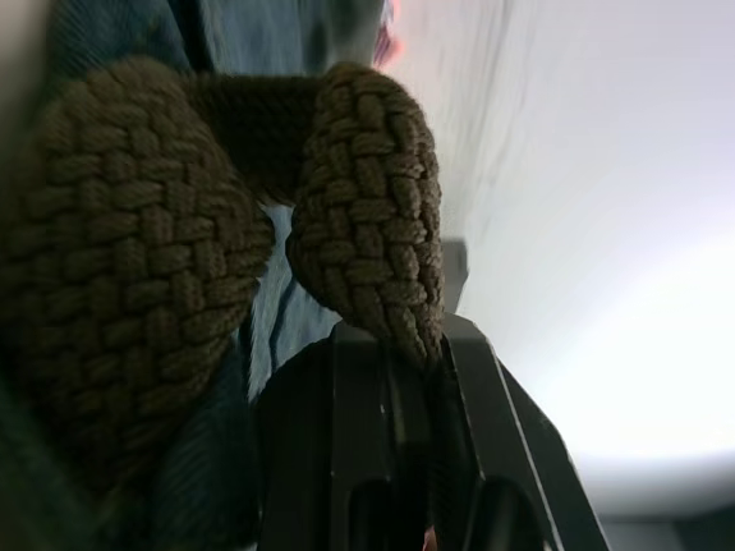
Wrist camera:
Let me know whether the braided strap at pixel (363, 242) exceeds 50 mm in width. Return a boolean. False
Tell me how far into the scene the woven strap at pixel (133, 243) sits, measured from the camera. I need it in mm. It's roughly 63 mm from the lens.
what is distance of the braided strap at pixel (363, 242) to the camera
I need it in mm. Somewhere near 70 mm.
